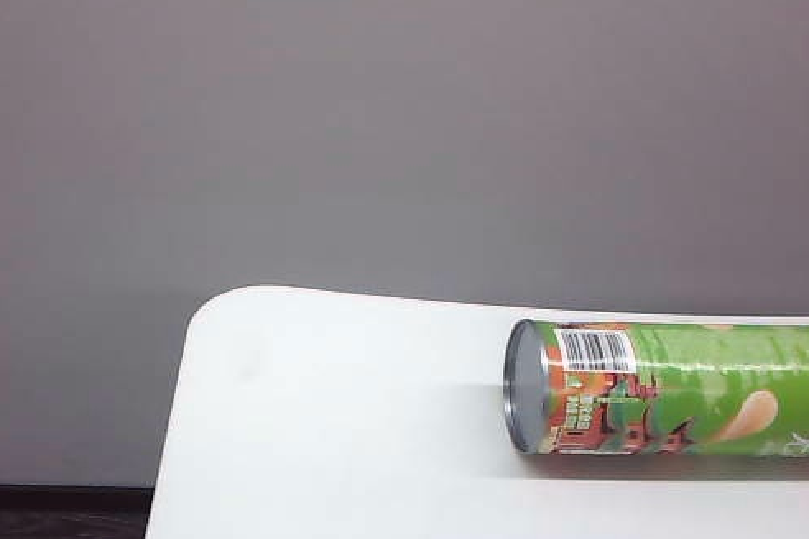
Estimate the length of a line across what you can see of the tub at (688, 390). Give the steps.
Real span: about 6.0 cm
Edge pixels: (676, 453), (678, 325)
Apparent span = sqrt((678 - 676)^2 + (453 - 325)^2) = 128 px
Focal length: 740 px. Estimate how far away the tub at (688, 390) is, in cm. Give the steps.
Depth = focal length * real span / apparent span = 740 * 6.0 / 128 = 34.7 cm
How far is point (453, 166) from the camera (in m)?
0.793
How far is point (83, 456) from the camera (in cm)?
112.3
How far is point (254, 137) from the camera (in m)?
0.770
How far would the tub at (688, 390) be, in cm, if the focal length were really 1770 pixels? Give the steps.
Depth = focal length * real span / apparent span = 1770 * 6.0 / 128 = 83.0 cm
